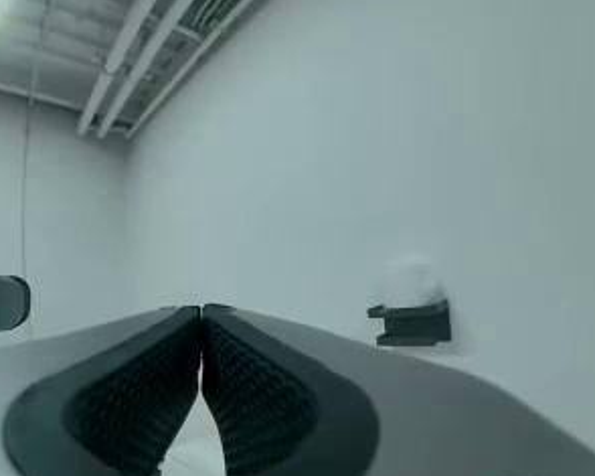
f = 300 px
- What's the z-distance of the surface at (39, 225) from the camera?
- 1907mm from the camera.
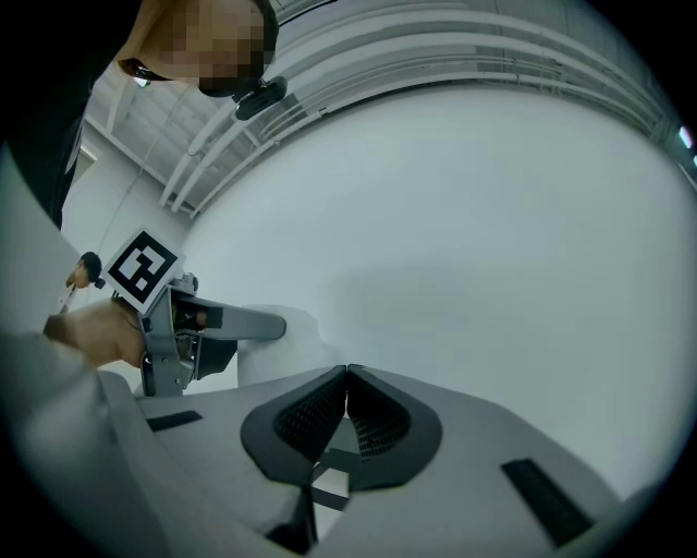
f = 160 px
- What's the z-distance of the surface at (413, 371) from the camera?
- 179mm from the camera.
